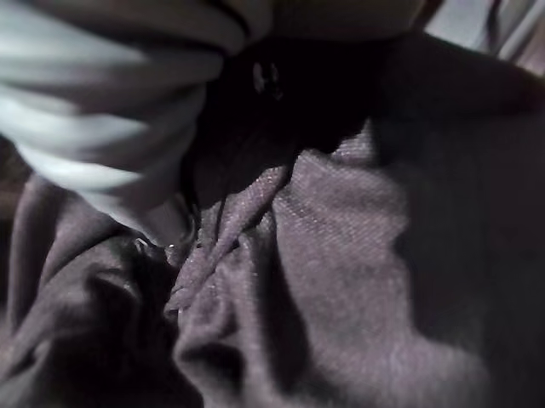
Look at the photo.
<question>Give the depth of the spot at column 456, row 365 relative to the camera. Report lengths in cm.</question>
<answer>7.0cm</answer>
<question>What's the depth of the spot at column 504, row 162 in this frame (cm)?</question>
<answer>8.0cm</answer>
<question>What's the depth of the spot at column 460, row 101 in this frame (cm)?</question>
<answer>8.5cm</answer>
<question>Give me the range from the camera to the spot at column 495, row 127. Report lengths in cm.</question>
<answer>8.2cm</answer>
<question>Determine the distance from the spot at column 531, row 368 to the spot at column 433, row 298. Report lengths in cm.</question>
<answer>2.6cm</answer>
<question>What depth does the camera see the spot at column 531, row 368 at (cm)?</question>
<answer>6.5cm</answer>
